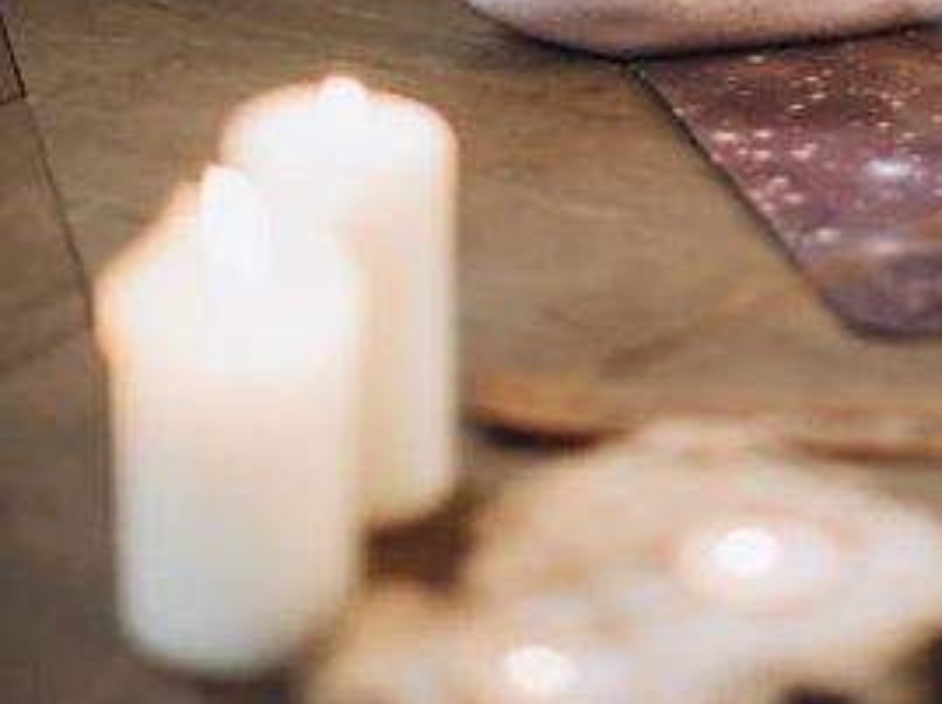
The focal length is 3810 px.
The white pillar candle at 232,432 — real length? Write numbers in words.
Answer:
fourteen centimetres
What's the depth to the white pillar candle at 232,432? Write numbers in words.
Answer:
one hundred one centimetres
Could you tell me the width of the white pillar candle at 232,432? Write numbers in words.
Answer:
seven centimetres
